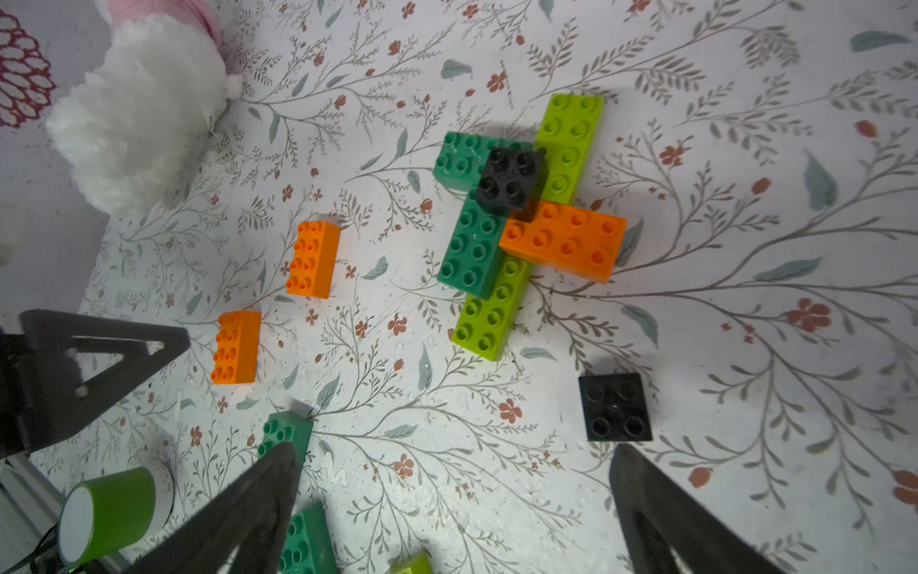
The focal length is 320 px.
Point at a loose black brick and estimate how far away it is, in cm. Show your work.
Position in the image: (614, 407)
Opposite edges: (583, 413), (646, 403)
Apparent size = √((646 - 583)² + (413 - 403)²) = 64 px
Physical size ≈ 3.3 cm
Distance = focal length · physical size / apparent size = 320 · 3.3 / 64 = 16.5 cm
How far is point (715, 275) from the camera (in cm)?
18.3
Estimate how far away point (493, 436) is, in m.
0.21
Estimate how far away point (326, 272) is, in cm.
29.0
